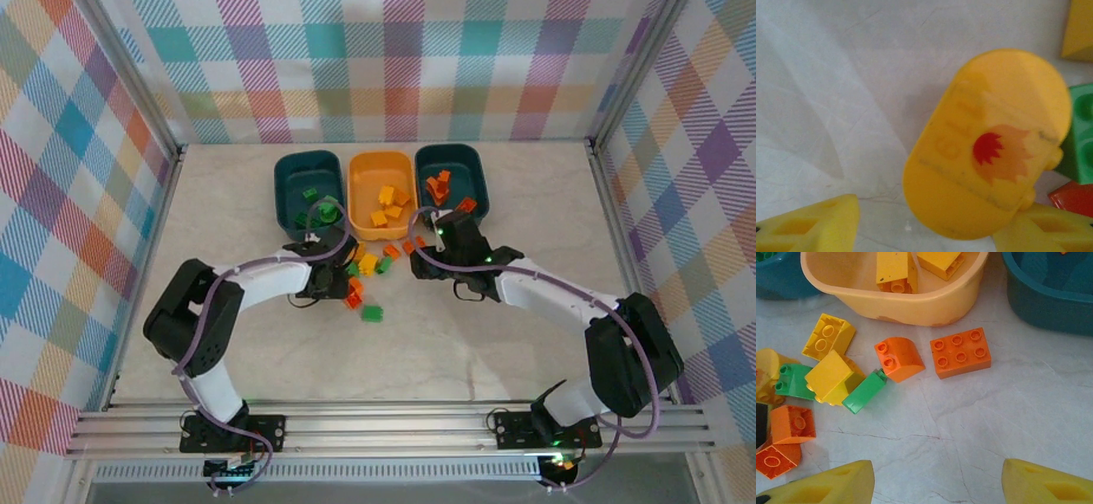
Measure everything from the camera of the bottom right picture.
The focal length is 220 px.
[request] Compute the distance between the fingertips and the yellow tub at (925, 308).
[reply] 5.0 inches
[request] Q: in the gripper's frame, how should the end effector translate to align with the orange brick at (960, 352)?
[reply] right 0.8 inches, then up 0.7 inches
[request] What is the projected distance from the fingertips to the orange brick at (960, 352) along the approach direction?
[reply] 4.4 inches
